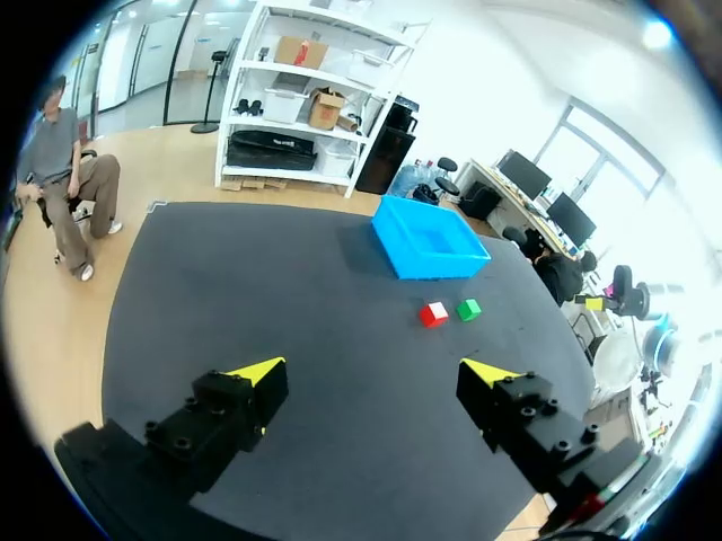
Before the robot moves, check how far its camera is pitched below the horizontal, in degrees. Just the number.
41
